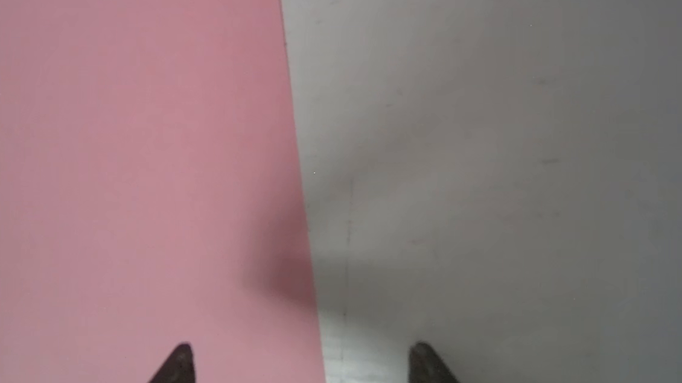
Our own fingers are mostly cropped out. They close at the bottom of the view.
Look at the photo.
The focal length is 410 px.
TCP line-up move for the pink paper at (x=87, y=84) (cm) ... 7.0 to the left, 4.2 up
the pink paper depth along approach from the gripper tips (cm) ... 6.5
